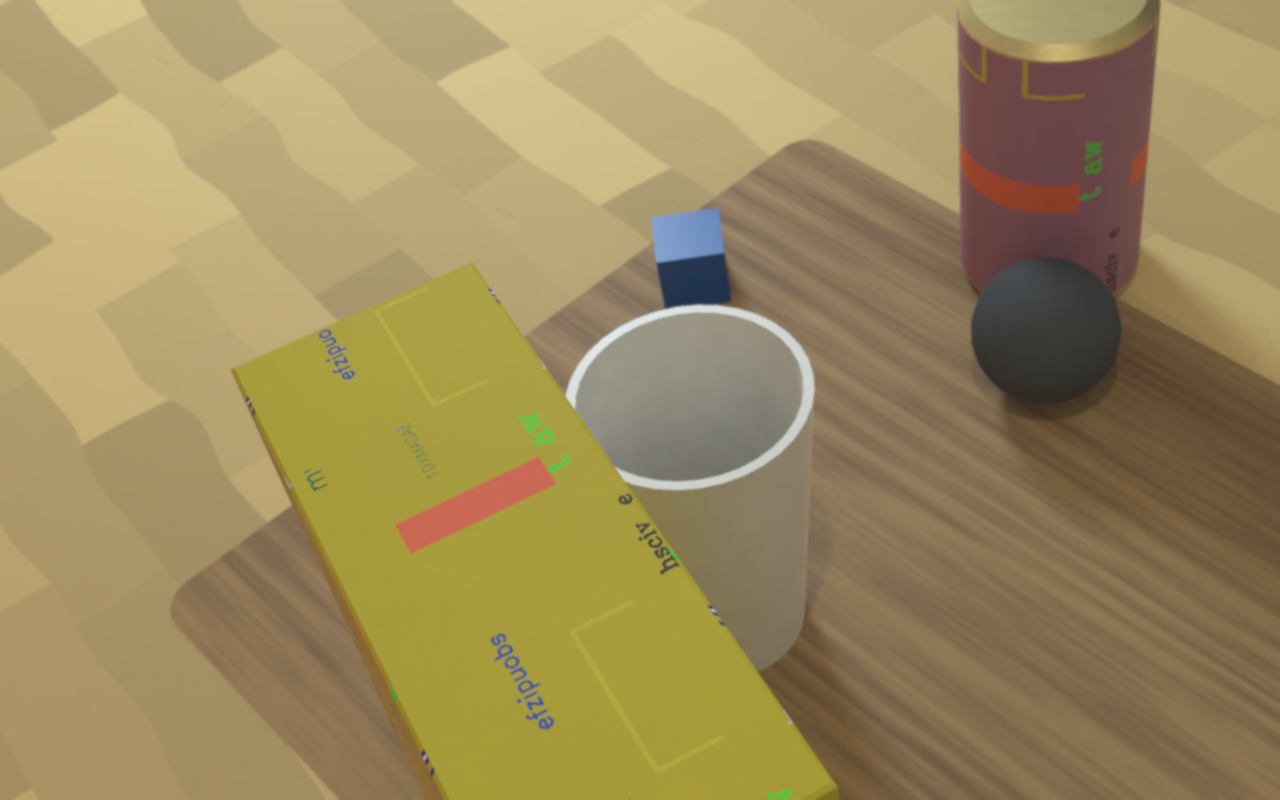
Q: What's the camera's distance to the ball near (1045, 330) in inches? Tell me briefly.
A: 23 inches.
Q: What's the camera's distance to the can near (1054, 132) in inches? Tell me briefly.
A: 23 inches.
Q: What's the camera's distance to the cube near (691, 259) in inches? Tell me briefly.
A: 26 inches.
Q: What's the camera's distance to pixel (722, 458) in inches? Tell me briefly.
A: 22 inches.
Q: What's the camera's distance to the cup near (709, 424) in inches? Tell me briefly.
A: 22 inches.
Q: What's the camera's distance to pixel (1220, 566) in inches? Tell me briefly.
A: 22 inches.
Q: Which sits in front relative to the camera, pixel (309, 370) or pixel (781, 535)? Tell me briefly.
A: That's pixel (309, 370).
